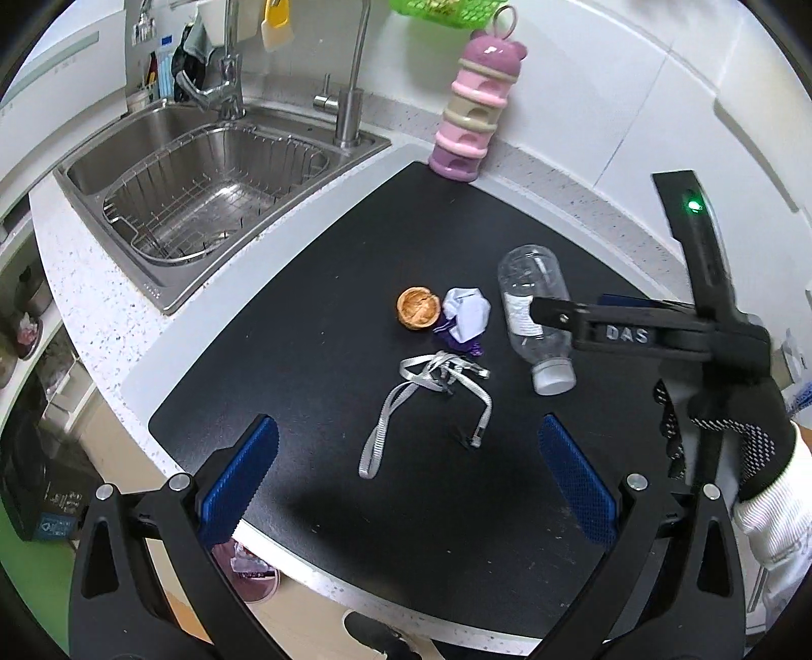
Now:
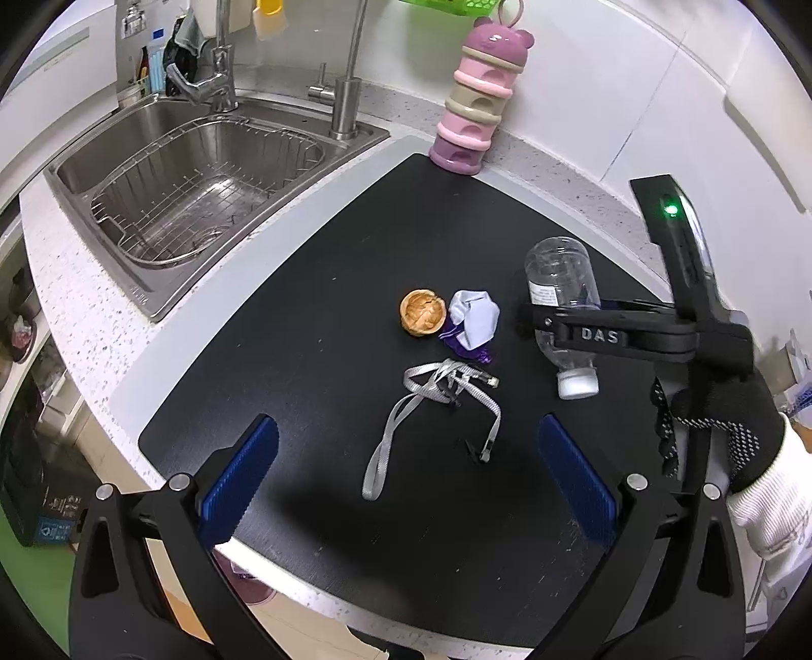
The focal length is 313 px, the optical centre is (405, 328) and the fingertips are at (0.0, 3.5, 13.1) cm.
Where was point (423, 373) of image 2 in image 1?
[417, 363]
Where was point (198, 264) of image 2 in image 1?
[209, 263]
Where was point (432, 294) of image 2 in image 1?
[428, 291]
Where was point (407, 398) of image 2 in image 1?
[402, 385]
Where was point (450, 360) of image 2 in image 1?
[443, 352]
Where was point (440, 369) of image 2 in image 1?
[433, 360]
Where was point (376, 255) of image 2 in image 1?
[376, 255]
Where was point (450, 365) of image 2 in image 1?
[443, 357]
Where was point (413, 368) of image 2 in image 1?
[409, 359]
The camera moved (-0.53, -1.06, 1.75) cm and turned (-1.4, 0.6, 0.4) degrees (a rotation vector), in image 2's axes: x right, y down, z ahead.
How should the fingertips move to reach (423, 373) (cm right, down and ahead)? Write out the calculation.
Match in image 1: (417, 363)
Lens distortion: small
Corrected for the turn = (417, 363) rotated by (1.4, -0.6, -0.4) degrees = (414, 355)
Parallax in y = 355 − 373 = -18 px
Pixels from centre = 355 − 328 = 27 px
Depth = (focal length × move down − pixels from centre × move ahead) / parallax = (313 × (-1.06) − 27 × 1.75) / (-18) = (-331.78 − 47.25) / (-18) = -379.03 / (-18) = 21.1 cm
Right of the camera = (x − centre x) × depth / focal length = (423 − 405) × 21.1 / 313 = 1.2 cm
Down from the camera = (y − centre y) × depth / focal length = (373 − 328) × 21.1 / 313 = 3.0 cm
From the fingertips = (right, down, depth) − fingertips = (1.2, 3.0, 21.1) − (0.0, 3.5, 13.1) = (1.2, -0.5, 8.0) cm
Would the fingertips close on that exact spot? no
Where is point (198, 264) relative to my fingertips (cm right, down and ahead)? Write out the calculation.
Match in image 1: (209, 263)
Lens distortion: too large to triangulate
Depth ≈ 22.0 cm
Right of the camera ≈ -17.6 cm
Down from the camera ≈ -5.5 cm
From the fingertips = (right, down, depth) − fingertips = (-17.6, -5.5, 22.0) − (0.0, 3.5, 13.1) = (-17.6, -9.0, 8.9) cm
Would the fingertips close on that exact spot? no
